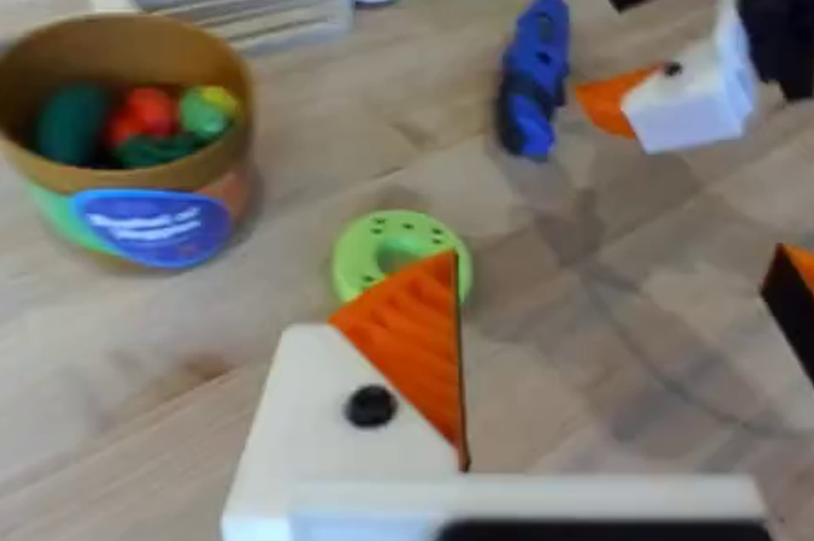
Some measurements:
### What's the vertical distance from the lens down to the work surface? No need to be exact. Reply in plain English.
The camera is at 14 inches.

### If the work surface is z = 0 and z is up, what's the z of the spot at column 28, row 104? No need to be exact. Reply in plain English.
Its height is 3 inches.

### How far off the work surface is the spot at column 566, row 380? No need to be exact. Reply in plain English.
It's 0 inches up.

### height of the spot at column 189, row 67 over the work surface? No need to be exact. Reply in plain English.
Its height is 3 inches.

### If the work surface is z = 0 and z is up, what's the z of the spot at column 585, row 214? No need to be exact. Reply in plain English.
It's 0 inches up.

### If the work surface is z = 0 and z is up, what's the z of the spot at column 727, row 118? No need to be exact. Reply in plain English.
Its height is 7 inches.

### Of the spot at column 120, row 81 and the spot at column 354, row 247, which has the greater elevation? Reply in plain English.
The spot at column 120, row 81 is higher.

